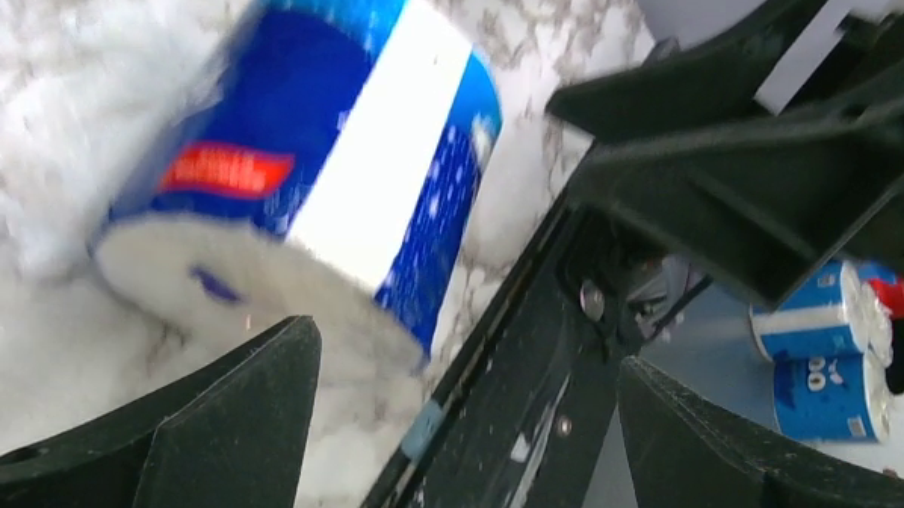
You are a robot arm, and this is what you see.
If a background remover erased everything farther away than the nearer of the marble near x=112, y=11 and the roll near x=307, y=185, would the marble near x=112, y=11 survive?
no
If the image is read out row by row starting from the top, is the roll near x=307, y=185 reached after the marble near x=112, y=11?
yes
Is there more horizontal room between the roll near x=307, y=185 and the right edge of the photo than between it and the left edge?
yes
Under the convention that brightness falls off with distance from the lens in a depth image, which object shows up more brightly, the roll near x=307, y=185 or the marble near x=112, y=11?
the roll
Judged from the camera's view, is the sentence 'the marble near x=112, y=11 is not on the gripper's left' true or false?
false
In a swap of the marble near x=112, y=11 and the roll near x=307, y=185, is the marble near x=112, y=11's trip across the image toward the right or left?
right
